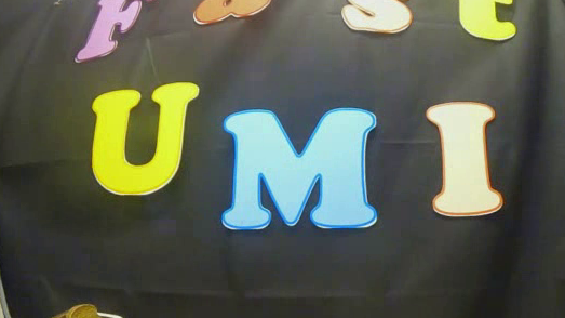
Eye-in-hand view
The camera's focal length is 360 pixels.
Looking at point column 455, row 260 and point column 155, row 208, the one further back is point column 155, row 208.
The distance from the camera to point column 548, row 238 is 22.8 inches.
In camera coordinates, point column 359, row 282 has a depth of 27.1 inches.
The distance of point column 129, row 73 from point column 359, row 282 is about 34.5 inches.
